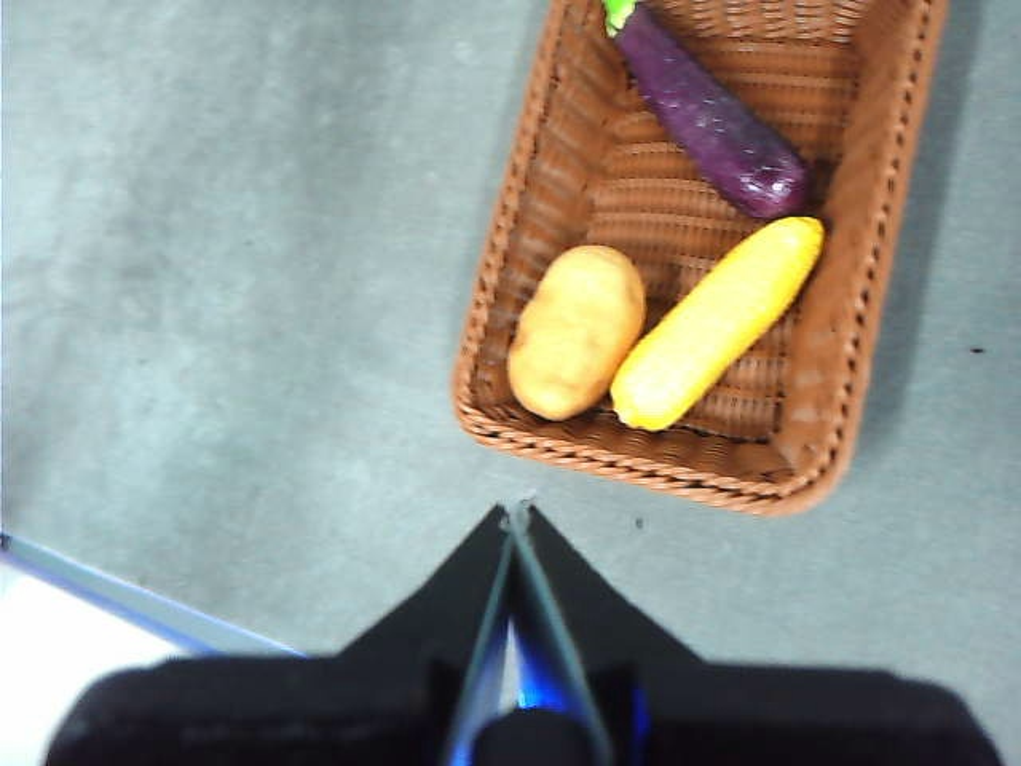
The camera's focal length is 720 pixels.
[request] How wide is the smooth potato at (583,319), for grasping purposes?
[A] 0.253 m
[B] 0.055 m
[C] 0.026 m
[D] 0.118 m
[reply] B
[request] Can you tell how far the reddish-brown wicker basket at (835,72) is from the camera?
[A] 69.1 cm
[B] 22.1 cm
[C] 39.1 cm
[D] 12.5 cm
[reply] C
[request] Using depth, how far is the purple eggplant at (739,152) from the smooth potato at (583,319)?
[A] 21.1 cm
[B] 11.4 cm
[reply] B
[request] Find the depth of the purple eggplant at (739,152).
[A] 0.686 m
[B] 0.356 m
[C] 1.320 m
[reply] B
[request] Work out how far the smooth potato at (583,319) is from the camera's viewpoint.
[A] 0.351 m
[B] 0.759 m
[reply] A
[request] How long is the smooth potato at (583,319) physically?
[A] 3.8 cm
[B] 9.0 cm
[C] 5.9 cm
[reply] B
